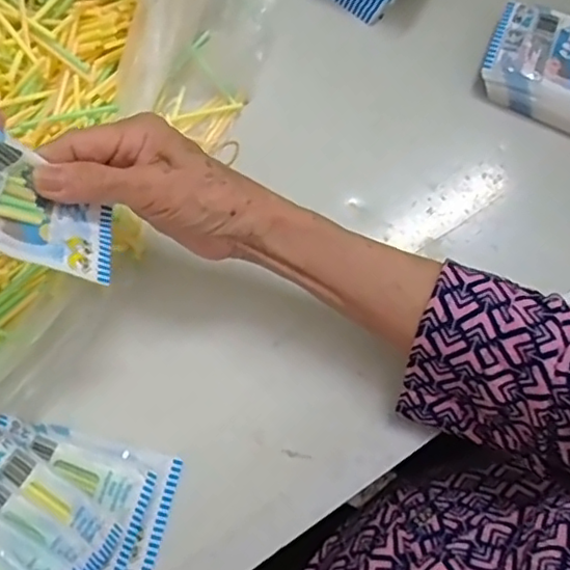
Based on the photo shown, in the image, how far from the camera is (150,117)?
340 millimetres

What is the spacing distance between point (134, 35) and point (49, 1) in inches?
3.35

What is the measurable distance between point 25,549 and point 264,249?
0.697 ft

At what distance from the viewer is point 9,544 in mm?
365

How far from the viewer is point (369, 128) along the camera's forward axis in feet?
1.53

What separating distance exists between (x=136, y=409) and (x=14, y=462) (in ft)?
0.24

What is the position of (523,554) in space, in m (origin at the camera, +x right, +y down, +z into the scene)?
(0.118, 0.132, 0.314)

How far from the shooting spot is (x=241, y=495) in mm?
395

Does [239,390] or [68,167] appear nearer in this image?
[68,167]

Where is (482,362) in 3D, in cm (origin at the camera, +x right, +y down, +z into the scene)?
(10.7, 4.2, 34.0)

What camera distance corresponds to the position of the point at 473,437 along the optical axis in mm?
381

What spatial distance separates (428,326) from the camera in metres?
0.34

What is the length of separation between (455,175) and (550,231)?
7.8 centimetres

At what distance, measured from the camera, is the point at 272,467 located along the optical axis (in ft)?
1.30

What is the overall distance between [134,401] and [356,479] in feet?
0.48

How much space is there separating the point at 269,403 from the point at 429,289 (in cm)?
12.8

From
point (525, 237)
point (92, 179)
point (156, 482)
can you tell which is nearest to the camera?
point (92, 179)

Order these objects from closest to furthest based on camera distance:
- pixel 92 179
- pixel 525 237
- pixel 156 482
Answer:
1. pixel 92 179
2. pixel 156 482
3. pixel 525 237

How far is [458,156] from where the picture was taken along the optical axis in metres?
0.45

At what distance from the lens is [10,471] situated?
0.37 meters

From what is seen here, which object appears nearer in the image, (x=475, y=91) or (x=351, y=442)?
(x=351, y=442)

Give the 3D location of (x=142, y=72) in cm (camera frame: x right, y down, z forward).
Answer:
(-9.5, -14.2, 41.7)
